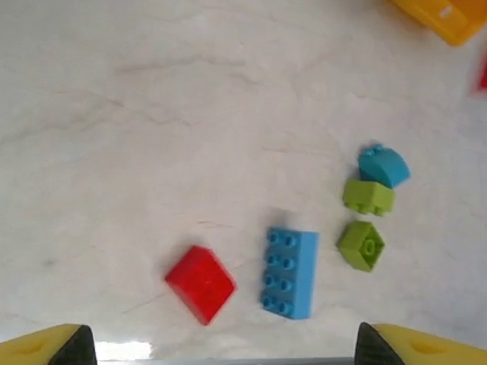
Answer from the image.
> Would the blue lego at pixel (x=292, y=249) be to the right of the fingers in this picture?
yes
> which direction does the lime green lego at pixel (x=360, y=243) have to move sideways to be centered in the pic?
left
> Advancing 10in: do the gripper fingertips pass the blue lego at pixel (x=292, y=249)?
yes
> Would the gripper's fingertips be short of the lime green lego at pixel (x=360, y=243) after a 5in push forward?
yes
